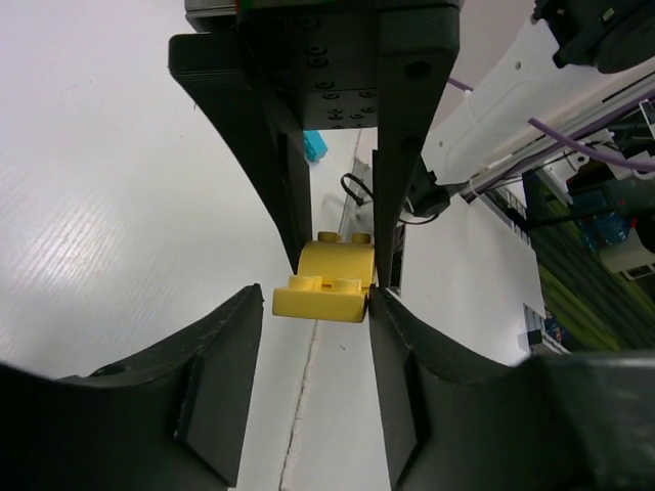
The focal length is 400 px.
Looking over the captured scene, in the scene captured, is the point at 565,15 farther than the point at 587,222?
No

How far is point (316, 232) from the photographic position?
1.755 ft

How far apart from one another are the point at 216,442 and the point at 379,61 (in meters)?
0.10

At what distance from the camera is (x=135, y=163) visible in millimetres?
401

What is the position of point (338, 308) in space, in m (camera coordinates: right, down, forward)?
(0.002, 0.021, 0.136)

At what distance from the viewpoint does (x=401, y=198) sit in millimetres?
157

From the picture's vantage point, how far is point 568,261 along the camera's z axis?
3.71m

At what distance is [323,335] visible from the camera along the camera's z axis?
0.47m

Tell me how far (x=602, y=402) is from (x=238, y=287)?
410 millimetres

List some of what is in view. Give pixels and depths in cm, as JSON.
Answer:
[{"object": "cyan lego", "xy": [313, 146], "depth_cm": 56.5}]

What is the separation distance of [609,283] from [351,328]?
486.6 cm

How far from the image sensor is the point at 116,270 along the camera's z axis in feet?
1.14

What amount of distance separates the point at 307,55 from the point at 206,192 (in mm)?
343

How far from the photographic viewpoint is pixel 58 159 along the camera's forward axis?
0.35 m

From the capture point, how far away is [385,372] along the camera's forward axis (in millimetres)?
110

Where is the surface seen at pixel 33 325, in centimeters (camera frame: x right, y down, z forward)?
(-22.0, 5.9, 29.3)

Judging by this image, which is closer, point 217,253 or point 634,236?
point 217,253

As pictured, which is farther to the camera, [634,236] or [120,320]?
[634,236]
